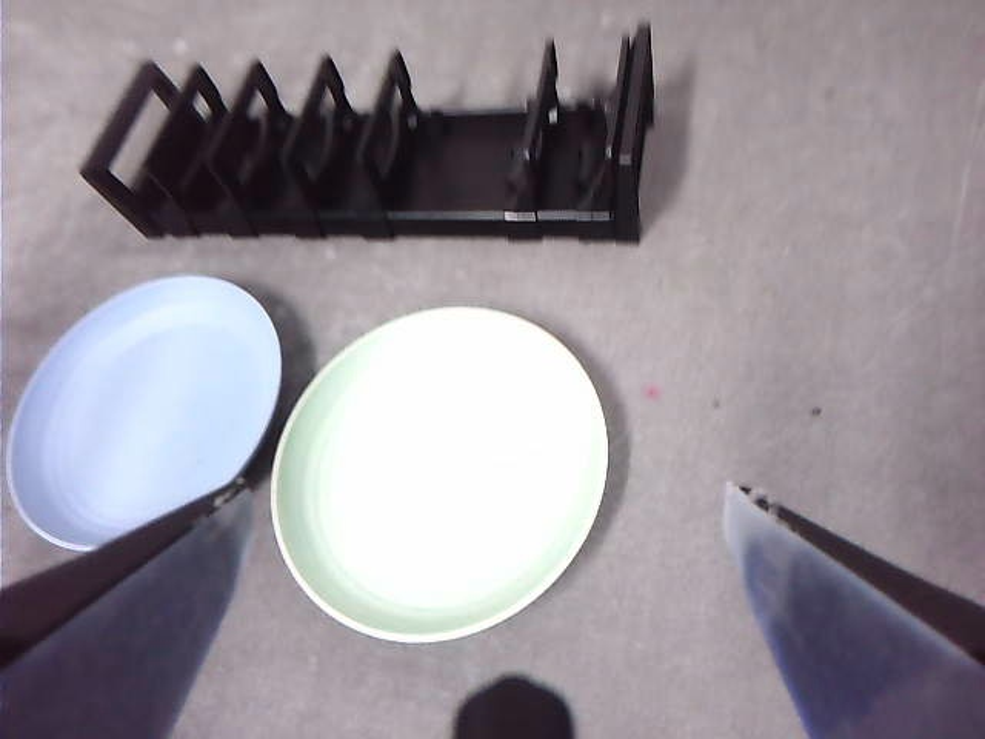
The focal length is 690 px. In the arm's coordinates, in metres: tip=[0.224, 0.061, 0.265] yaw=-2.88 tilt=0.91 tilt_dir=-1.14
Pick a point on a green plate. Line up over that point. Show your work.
Green plate: at (439, 468)
Going straight down, the gripper lands at: (606, 668)
Offset right in the picture: about -0.094 m
Offset up in the picture: about 0.113 m
Picture right, in the arm's axes = (cos(yaw), sin(yaw)) = (cos(-2.88), sin(-2.88)) = (-0.966, -0.259)
Picture up, in the arm's axes = (-sin(yaw), cos(yaw)) = (0.259, -0.966)
Move = offset right * picture right + offset up * picture up = -0.094 * (-0.966, -0.259) + 0.113 * (0.259, -0.966) = (0.120, -0.085) m
New position = tip + move = (0.224, 0.061) + (0.120, -0.085) = (0.344, -0.024) m
Length of the move = sqrt(0.120^2 + (-0.085)^2) = 0.147 m
Lined up already (within 0.02 m)? 0.147 >= 0.02, so no
